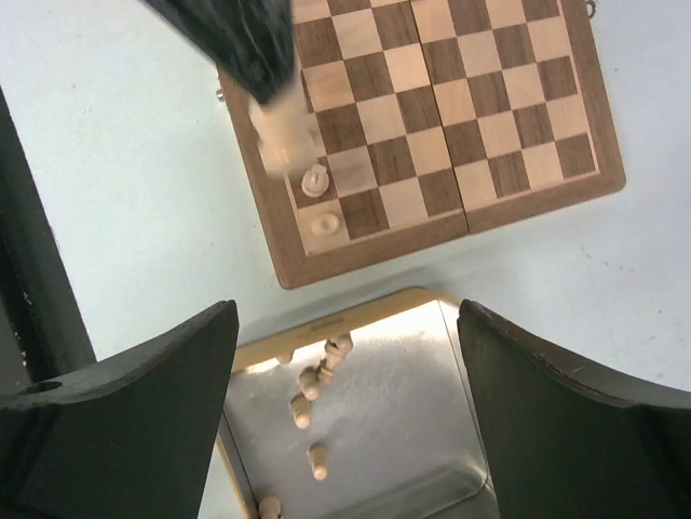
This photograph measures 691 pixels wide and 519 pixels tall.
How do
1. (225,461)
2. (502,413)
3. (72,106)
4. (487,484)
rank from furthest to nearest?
1. (487,484)
2. (72,106)
3. (225,461)
4. (502,413)

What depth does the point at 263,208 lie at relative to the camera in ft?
0.945

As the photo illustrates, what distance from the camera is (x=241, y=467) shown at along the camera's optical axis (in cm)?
30.6

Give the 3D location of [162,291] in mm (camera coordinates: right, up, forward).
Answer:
(-134, -21, 301)

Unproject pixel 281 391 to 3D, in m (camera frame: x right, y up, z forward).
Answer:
(-0.051, -0.096, 0.313)

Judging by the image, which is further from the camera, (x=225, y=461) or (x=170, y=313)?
(x=170, y=313)

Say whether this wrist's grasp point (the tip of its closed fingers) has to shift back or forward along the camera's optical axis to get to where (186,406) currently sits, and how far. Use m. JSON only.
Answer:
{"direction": "back", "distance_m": 0.046}

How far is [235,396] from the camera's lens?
0.308 m

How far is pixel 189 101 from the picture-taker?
300mm

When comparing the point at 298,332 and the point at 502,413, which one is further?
the point at 298,332

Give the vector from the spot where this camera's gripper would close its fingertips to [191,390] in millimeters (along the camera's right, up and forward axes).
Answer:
(-39, -16, -43)

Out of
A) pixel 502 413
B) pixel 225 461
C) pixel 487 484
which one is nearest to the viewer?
pixel 502 413

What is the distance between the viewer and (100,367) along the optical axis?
0.089 meters

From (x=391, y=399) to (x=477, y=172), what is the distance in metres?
0.185

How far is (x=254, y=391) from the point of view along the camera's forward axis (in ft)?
1.016

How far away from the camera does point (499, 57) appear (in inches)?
12.35

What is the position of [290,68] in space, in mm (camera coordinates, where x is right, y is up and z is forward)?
(-15, 48, 105)

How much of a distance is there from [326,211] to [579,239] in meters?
0.222

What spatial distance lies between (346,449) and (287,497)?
0.056m

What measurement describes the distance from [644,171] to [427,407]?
27.9cm

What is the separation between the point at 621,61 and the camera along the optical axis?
0.359 metres

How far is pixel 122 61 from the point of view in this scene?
0.958ft

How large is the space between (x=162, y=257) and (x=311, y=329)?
0.118 metres

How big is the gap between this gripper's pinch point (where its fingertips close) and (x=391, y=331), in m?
0.184

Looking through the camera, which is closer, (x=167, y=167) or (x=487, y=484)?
(x=167, y=167)

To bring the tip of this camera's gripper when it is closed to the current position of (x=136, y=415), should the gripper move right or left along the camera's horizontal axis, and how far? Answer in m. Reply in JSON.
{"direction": "left", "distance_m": 0.040}

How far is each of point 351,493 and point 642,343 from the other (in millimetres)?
285
